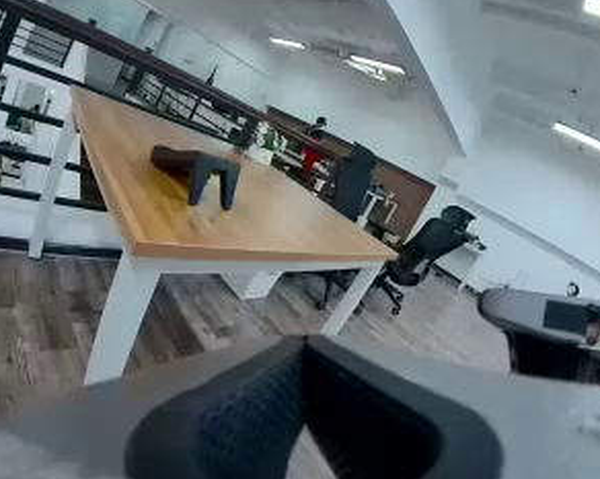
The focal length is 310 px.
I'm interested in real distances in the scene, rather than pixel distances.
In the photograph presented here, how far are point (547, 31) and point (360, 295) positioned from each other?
380.1cm

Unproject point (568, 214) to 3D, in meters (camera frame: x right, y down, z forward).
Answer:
(4.422, -0.214, 4.247)

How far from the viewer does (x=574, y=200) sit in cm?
419.9

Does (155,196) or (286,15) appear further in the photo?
(286,15)

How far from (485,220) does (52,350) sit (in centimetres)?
566.5

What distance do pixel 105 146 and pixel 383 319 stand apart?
2.384 m

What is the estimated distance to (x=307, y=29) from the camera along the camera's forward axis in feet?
17.238

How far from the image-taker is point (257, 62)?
5.840 meters

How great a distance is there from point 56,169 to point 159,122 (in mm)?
459

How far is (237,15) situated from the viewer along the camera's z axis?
5355 mm

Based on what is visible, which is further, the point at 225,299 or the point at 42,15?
the point at 225,299

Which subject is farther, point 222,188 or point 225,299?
point 225,299

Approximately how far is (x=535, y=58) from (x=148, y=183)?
4.751 meters

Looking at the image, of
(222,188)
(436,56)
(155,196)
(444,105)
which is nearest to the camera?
(155,196)

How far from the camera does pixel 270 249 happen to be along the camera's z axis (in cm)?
60.1

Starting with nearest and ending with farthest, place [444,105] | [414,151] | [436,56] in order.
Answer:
[436,56], [444,105], [414,151]

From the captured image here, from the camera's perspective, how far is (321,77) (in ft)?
18.838

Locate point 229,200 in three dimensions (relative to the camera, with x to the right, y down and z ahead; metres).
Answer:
(-0.149, -0.080, 0.639)

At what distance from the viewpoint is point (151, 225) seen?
425 mm

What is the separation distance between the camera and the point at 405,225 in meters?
5.247

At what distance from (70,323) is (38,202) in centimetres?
64.8

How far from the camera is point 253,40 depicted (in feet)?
18.726

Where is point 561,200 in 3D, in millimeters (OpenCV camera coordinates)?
(4361, -462, 4293)
